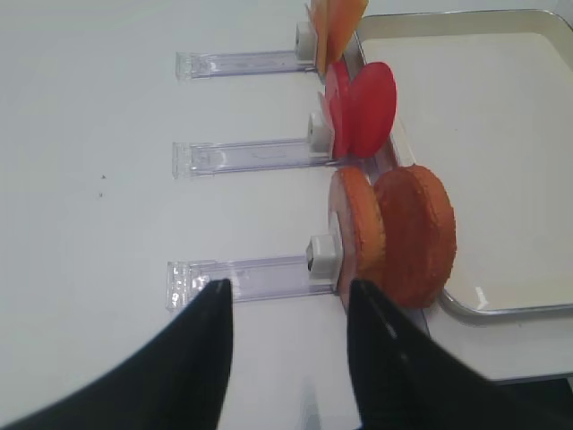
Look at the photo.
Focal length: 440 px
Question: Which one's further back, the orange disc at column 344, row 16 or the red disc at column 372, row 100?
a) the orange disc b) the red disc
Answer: a

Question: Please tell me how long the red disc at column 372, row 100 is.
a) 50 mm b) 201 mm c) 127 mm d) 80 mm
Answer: d

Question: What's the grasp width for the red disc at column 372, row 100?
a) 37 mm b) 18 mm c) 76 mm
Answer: a

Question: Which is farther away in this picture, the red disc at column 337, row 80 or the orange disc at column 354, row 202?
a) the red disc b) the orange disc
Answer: a

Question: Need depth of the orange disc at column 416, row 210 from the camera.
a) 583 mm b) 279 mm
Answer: b

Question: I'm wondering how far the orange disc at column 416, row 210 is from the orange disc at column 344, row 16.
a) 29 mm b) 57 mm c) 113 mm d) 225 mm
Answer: d

